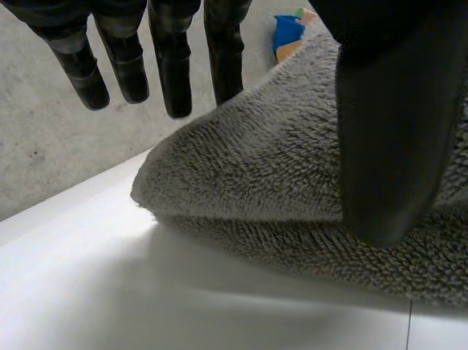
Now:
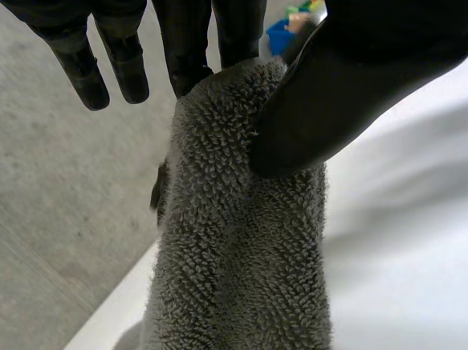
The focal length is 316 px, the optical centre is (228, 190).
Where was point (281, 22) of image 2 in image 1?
[291, 17]
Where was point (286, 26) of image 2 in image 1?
[297, 20]
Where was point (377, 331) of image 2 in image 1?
out of view
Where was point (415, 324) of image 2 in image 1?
out of view
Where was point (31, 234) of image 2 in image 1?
out of view
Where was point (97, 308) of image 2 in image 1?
out of view
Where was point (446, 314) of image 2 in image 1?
out of view
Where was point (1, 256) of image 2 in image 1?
out of view
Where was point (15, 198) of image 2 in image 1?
out of view
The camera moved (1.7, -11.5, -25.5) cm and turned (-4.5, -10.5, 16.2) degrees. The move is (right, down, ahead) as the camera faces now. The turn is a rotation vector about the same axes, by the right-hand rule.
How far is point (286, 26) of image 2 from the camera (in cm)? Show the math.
In image 1: (297, 20)
Lens distortion: small
Corrected for the turn = (297, 20) rotated by (4.5, 10.5, -16.2) degrees = (305, -45)
Shift in y = -45 - 26 = -71 px
Pixels from centre = -45 - 190 = -235 px
Depth = (focal length × move down - pixels from centre × move ahead) / shift = (316 × (-11.5) - (-235) × (-25.5)) / (-71) = (-3634 - 5992.5) / (-71) = -9626.5 / (-71) = 135.6 cm
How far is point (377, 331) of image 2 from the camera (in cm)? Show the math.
In image 1: out of view, so can't triangulate
Depth by eye ≈ 36.9 cm
